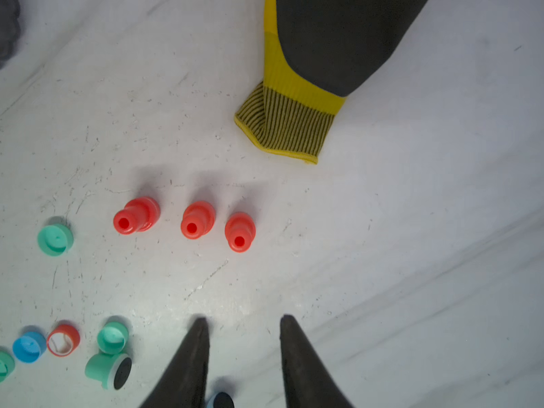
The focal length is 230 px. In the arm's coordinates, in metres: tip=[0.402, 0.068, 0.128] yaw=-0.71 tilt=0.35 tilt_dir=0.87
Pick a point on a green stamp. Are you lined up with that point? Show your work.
Green stamp: pixel (108, 371)
Going straight down, the gripper lands at: (244, 243)
Offset right in the picture ≈ -0.119 m
Offset up in the picture ≈ -0.104 m
Picture right, in the arm's axes = (cos(yaw), sin(yaw)) = (cos(-0.71), sin(-0.71)) = (0.758, -0.652)
Picture up, in the arm's axes = (-sin(yaw), cos(yaw)) = (0.652, 0.758)
Move = offset right * picture right + offset up * picture up = -0.119 * (0.758, -0.652) + (-0.104) * (0.652, 0.758) = (-0.158, -0.001) m
New position = tip + move = (0.402, 0.068) + (-0.158, -0.001) = (0.244, 0.067) m
Length of the move = sqrt((-0.158)^2 + (-0.001)^2) = 0.158 m
Lined up (within 0.02 m)? 0.158 >= 0.02, so no
